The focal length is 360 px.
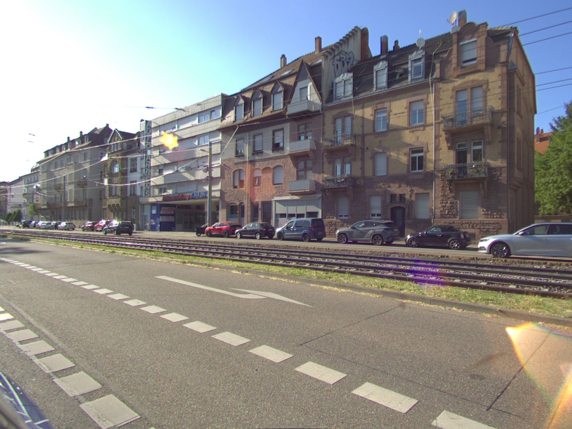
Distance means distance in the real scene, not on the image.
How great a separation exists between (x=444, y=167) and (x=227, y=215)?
80.3 feet

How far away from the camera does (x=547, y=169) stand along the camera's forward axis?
1676 inches

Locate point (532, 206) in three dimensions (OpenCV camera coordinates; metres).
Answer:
(21.61, -0.72, 30.61)

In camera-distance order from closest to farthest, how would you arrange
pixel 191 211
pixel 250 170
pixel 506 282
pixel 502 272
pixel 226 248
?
pixel 506 282, pixel 502 272, pixel 226 248, pixel 250 170, pixel 191 211

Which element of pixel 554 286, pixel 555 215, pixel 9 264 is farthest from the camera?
pixel 555 215

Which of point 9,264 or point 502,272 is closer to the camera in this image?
point 502,272

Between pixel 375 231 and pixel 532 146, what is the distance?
1888 cm

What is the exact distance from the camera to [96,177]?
228 feet

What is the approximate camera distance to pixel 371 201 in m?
28.9

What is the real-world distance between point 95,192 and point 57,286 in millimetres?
69205

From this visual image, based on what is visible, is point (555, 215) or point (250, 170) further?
point (555, 215)

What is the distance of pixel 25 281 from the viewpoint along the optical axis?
877cm

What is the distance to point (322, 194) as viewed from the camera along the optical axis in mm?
31949

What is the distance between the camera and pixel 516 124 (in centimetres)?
2273

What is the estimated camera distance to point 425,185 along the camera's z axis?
25770 mm

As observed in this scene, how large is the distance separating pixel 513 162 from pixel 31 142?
32.8 meters

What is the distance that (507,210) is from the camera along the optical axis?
22.1m

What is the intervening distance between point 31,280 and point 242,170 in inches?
1234

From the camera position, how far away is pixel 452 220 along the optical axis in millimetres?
24167

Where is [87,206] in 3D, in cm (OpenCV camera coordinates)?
(-3733, -146, 6830)

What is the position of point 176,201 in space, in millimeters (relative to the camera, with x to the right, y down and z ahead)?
(-14642, -1760, 48014)

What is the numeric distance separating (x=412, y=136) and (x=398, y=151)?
1451 mm

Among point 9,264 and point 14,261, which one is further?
point 14,261
